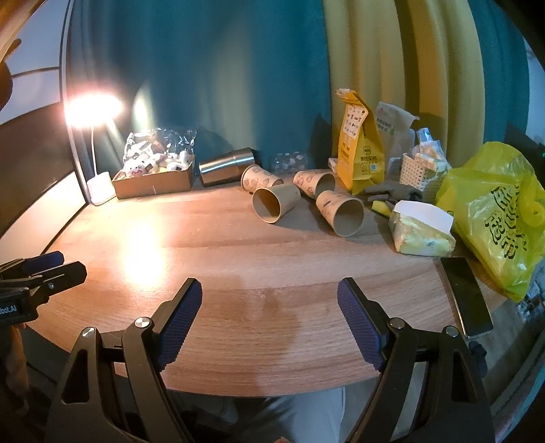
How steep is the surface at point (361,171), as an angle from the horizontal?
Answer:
77 degrees
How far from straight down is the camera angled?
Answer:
56 degrees
